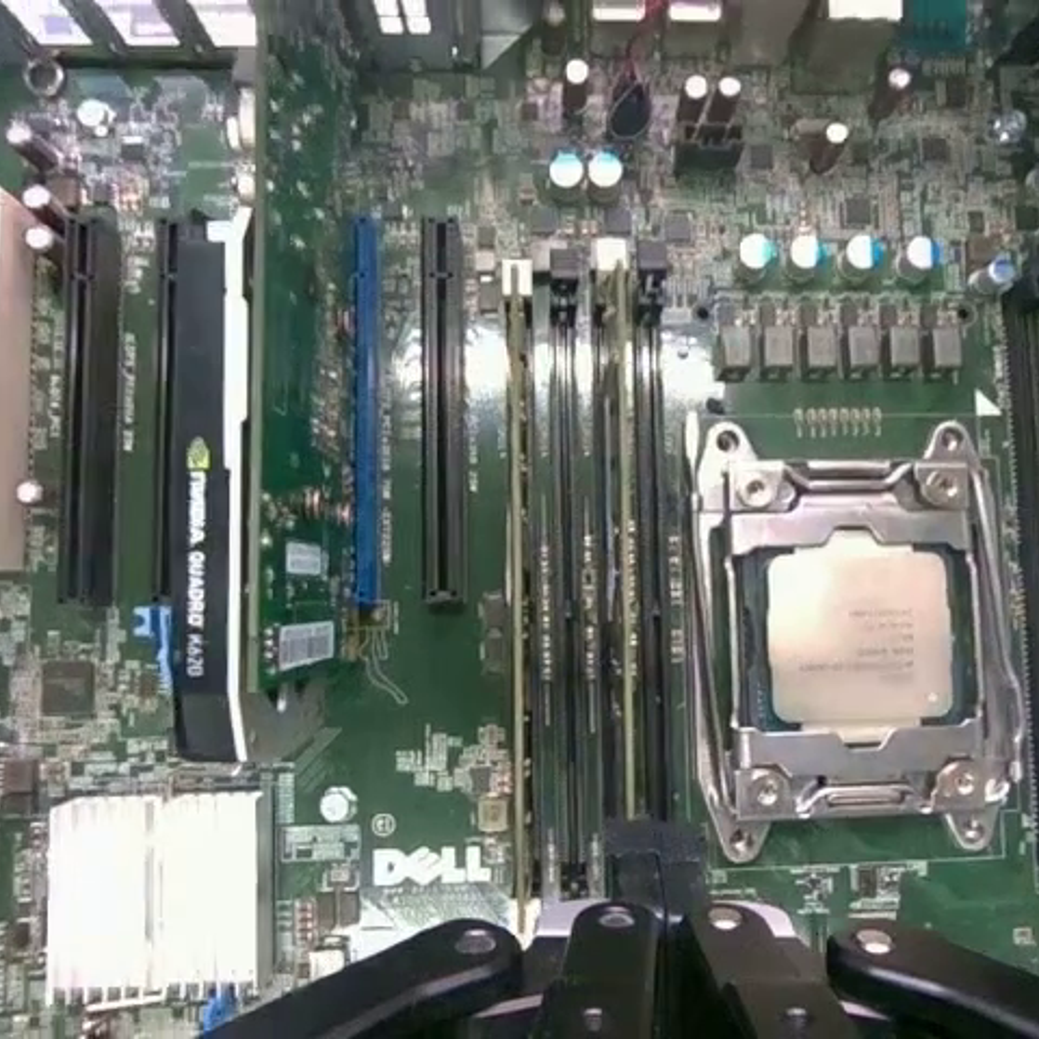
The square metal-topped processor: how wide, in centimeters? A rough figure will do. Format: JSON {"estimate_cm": 4}
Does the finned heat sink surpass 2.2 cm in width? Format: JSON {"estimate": true}
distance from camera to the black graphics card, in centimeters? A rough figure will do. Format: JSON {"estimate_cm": 13}
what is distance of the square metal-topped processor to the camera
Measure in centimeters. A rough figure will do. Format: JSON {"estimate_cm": 20}
